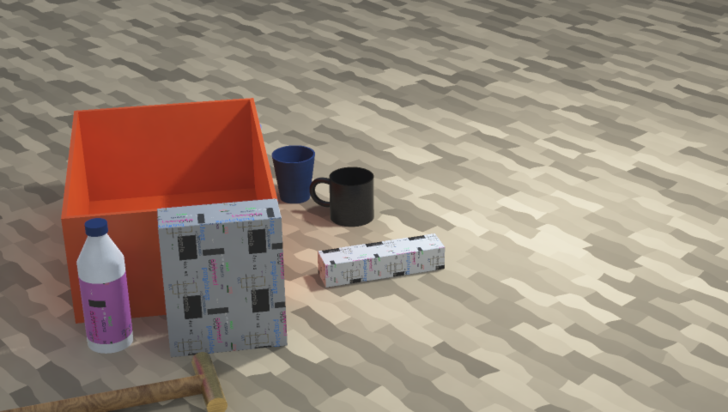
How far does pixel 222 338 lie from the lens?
1.67 metres

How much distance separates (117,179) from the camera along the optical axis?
208.4 centimetres

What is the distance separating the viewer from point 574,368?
1.63 m

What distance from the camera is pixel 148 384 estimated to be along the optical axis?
156.5 cm

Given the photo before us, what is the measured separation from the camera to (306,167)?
205.2 cm

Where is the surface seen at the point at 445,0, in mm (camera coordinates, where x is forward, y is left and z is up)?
(3117, -211, 529)

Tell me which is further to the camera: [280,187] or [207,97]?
[207,97]

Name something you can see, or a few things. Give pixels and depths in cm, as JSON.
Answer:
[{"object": "box", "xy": [380, 260], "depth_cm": 183.7}, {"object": "cup", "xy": [294, 172], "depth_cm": 204.8}]

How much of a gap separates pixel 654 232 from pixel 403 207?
0.42 metres

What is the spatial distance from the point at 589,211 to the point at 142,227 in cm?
77.4

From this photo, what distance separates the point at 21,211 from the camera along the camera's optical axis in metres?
2.07

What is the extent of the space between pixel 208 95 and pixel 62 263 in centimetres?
72.5

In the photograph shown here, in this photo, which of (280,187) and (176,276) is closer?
(176,276)

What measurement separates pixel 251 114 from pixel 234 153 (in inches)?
3.70

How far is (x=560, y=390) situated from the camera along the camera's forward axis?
5.214 ft

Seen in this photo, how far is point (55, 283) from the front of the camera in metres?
1.85

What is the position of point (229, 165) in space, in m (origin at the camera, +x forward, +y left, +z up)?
(2.107, 0.234, 0.071)

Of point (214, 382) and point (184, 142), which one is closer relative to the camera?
point (214, 382)
